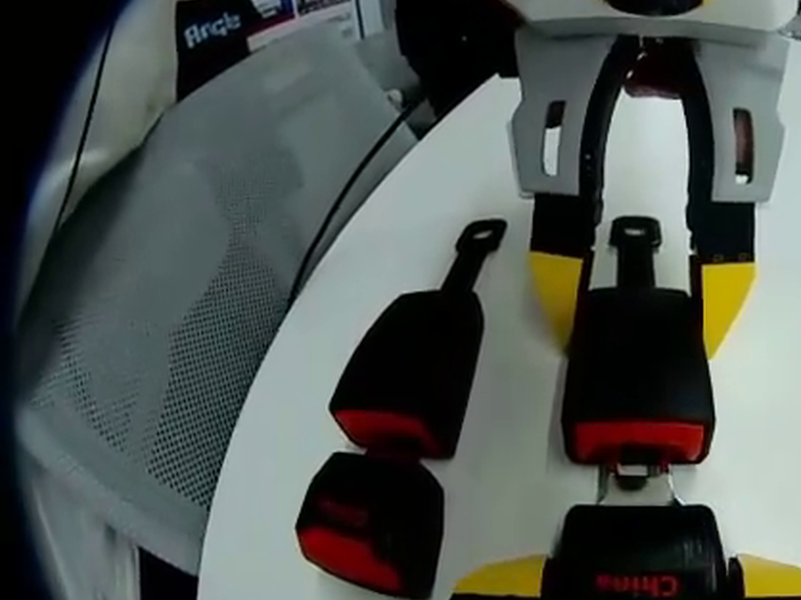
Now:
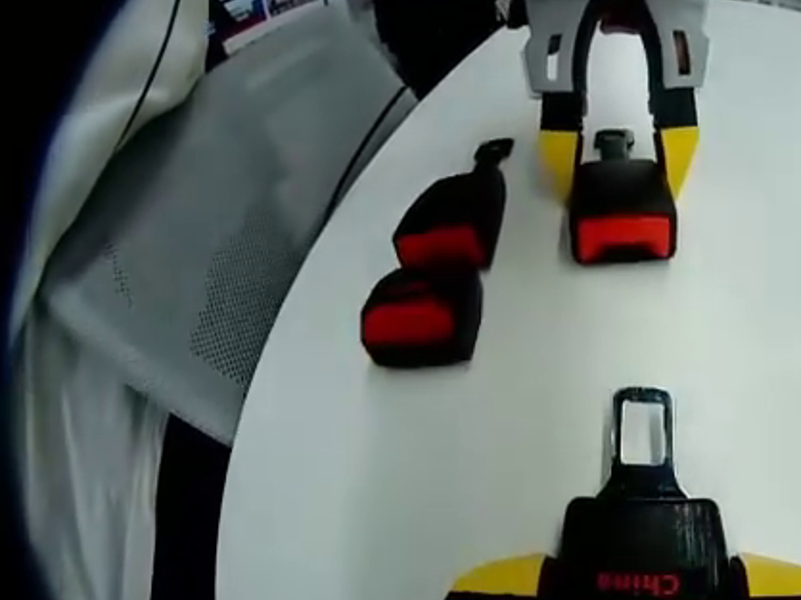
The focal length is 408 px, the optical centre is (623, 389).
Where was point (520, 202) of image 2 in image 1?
[505, 331]
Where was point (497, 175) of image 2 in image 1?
[473, 296]
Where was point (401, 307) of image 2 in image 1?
[340, 546]
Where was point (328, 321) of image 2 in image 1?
[279, 473]
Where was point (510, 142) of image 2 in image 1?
[502, 228]
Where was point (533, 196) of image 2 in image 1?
[523, 329]
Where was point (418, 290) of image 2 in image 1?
[358, 528]
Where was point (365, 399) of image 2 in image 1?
out of view
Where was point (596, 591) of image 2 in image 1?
on the gripper
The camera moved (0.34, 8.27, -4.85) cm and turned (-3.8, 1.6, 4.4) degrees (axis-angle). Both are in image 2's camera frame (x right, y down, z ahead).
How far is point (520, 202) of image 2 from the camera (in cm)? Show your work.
Same point in image 1: (505, 331)
Lens distortion: too large to triangulate
Depth by eye ≈ 23.6 cm
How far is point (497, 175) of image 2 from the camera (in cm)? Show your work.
Same point in image 1: (473, 296)
Lens distortion: too large to triangulate
Depth by eye ≈ 20.9 cm
